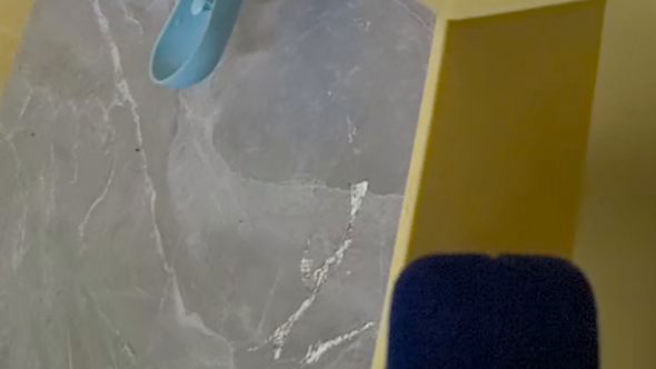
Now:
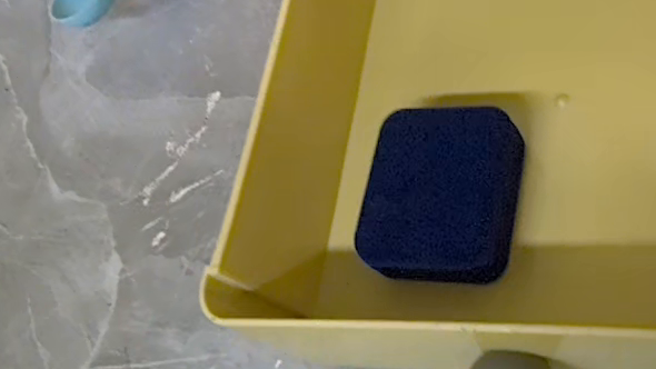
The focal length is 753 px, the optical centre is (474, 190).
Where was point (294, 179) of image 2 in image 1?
out of view
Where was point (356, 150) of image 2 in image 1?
hidden
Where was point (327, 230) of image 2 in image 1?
out of view
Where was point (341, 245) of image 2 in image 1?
out of view
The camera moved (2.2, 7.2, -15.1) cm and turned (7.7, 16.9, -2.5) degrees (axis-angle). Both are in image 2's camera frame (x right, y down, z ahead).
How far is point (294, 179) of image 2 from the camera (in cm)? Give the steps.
Match in image 1: out of view, so can't triangulate
Depth ~ 28.8 cm
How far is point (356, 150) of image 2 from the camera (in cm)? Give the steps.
Match in image 1: hidden, so can't triangulate
Depth ~ 31.9 cm
